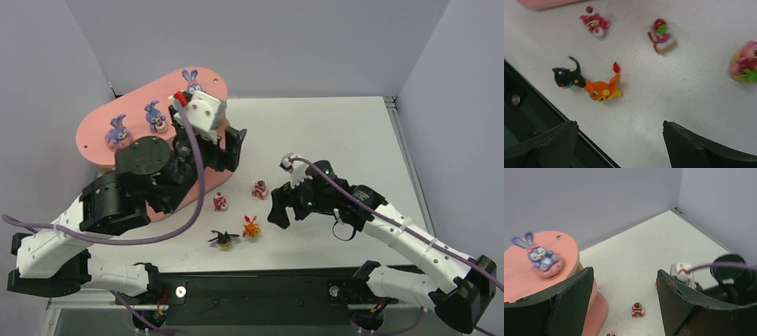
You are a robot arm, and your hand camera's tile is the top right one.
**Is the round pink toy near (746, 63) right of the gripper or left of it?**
right

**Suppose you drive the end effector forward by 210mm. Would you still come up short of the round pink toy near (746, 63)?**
no

